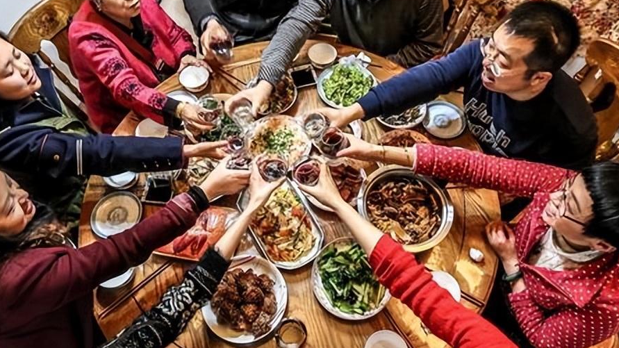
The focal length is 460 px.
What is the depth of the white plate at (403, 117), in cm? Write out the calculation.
Edge pixels: (376, 120), (427, 105)
Real size ≈ 22.4 cm
Size in pixels = √((427 - 376)² + (120 - 105)²) = 53 px
Distance = focal length × real size / size in pixels = 460 × 22.4 / 53 = 194.4 cm
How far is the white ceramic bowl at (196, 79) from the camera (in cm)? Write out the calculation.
Edge pixels: (178, 76), (210, 76)
Real size ≈ 14.8 cm
Size in pixels = 210 - 178 = 32 px
Distance = focal length × real size / size in pixels = 460 × 14.8 / 32 = 212.8 cm
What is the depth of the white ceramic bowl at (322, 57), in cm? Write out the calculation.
Edge pixels: (307, 55), (337, 55)
Real size ≈ 14.4 cm
Size in pixels = 337 - 307 = 30 px
Distance = focal length × real size / size in pixels = 460 × 14.4 / 30 = 220.8 cm
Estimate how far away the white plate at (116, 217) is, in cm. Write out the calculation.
Edge pixels: (90, 214), (142, 214)
Real size ≈ 19.5 cm
Size in pixels = 142 - 90 = 52 px
Distance = focal length × real size / size in pixels = 460 × 19.5 / 52 = 172.5 cm
